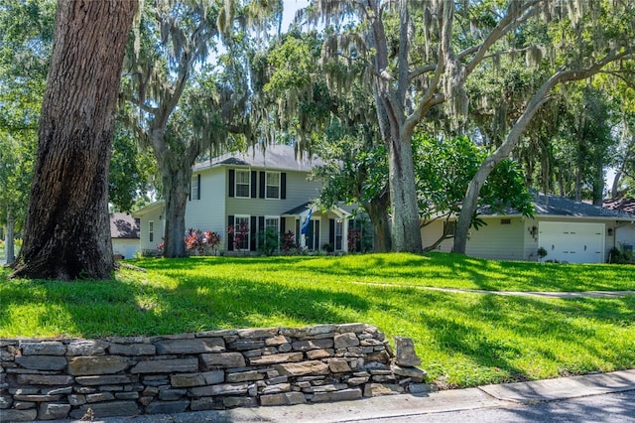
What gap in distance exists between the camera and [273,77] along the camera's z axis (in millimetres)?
19109

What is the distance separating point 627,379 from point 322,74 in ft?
45.7

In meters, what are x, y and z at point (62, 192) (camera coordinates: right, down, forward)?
(-3.27, -0.25, 7.77)

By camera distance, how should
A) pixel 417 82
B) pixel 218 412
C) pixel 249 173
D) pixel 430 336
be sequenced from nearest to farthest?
pixel 218 412 → pixel 430 336 → pixel 417 82 → pixel 249 173

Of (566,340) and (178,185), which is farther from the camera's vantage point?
(178,185)

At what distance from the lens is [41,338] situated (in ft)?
17.6

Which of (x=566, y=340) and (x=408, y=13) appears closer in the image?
(x=566, y=340)

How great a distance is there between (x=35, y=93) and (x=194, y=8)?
266 inches

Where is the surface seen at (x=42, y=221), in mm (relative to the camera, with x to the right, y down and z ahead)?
(-3531, 134, 7793)

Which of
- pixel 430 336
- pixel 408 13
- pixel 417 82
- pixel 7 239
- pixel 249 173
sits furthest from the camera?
pixel 7 239

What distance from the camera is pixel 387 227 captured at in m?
23.2

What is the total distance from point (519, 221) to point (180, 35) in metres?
16.5

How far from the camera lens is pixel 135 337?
5512 millimetres

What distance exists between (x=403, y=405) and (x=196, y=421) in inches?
78.4

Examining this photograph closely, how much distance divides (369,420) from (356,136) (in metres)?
18.5

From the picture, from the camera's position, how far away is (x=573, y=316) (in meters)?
9.74

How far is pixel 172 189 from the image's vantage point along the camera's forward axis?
2581 centimetres

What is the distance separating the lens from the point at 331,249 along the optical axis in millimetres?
30906

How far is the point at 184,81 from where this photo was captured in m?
24.4

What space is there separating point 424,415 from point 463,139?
655 inches

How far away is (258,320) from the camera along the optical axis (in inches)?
261

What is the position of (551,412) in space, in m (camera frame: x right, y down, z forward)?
(2.24, 1.93, 5.84)

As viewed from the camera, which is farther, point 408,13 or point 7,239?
point 7,239
